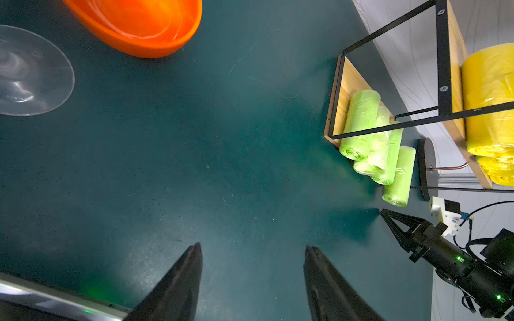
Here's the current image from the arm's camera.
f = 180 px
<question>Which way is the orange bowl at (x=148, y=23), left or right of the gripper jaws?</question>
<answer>left</answer>
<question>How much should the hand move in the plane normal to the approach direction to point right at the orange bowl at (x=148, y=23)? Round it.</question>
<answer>left: 11 centimeters, up: 12 centimeters</answer>
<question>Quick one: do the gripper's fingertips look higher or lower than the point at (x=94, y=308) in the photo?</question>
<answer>higher</answer>
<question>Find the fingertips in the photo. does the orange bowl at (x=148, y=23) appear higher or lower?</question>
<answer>higher</answer>
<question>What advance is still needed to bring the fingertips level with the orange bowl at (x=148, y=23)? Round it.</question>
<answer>16 centimeters</answer>
